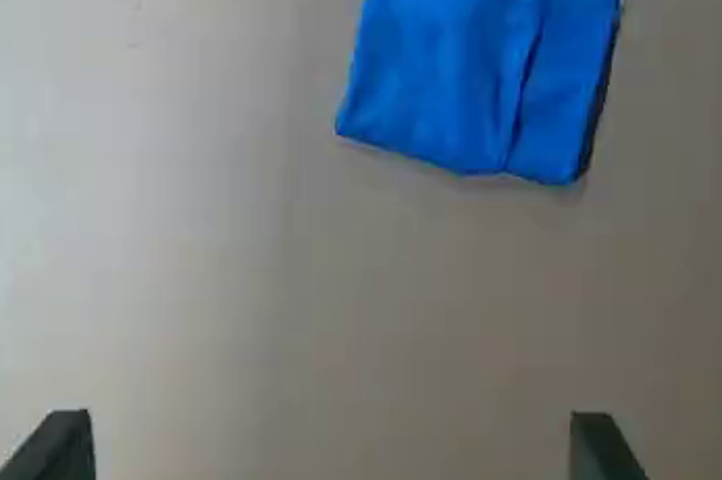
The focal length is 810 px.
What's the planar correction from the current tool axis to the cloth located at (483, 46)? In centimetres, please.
Move the gripper 7.6 cm to the right and 7.1 cm up.

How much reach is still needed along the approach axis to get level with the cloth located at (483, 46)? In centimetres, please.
The cloth is 40.0 cm ahead.

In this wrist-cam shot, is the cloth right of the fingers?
Yes

